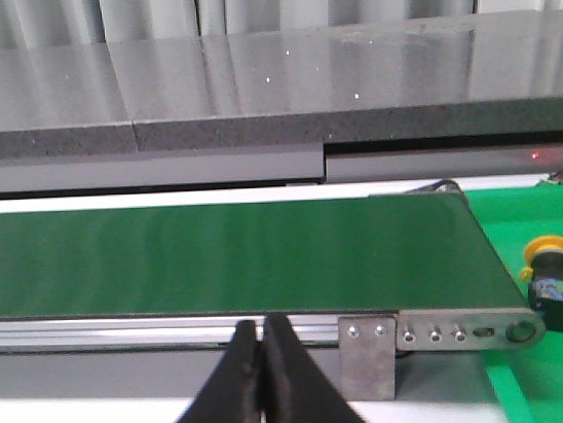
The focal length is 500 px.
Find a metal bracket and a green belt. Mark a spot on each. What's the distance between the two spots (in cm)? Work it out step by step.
Metal bracket: at (367, 354), depth: about 29.4 cm
Green belt: at (199, 255), depth: about 35.8 cm
Difference in the image plane: about 11.9 cm
Depth difference = 35.8 - 29.4 = 6.4 cm
Total distance = sqrt(difference in the image plane^2 + depth difference^2) = sqrt(11.9^2 + 6.4^2) = 13.5 cm
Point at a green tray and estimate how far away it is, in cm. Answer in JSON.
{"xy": [537, 384], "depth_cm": 30.3}
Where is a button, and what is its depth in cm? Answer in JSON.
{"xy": [555, 277], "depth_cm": 34.7}
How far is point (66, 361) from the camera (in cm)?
36.9
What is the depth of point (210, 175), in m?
0.58
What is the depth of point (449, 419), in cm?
29.4
